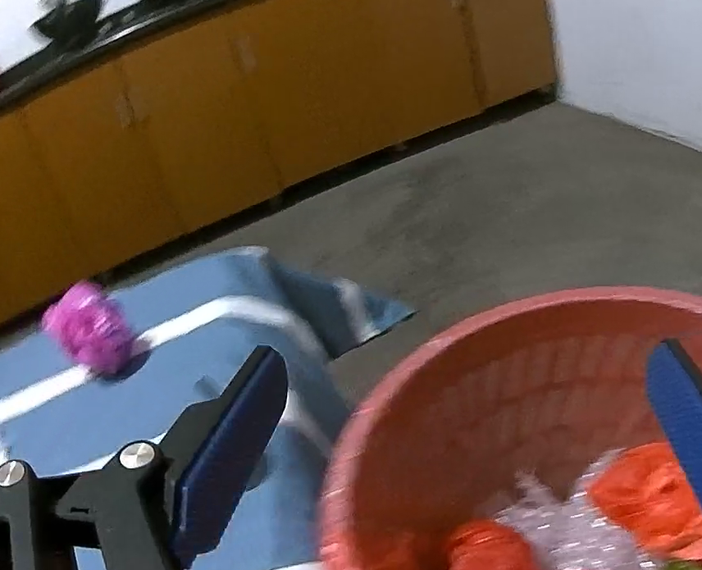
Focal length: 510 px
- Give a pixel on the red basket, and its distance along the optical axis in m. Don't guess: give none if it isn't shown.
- 470,385, 0.34 m
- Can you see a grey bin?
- Nope
